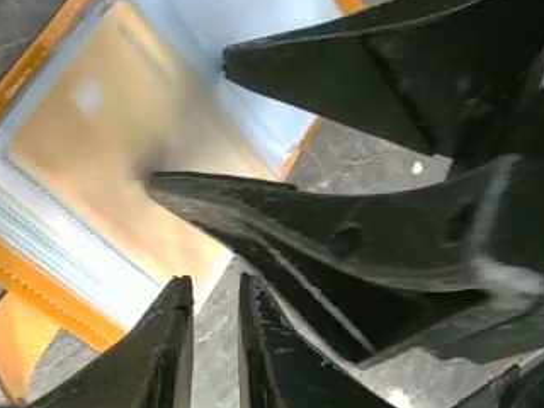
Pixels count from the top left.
Operator: Is the gold card inside 0.04m of the manipulator's finger tips?
Robot: no
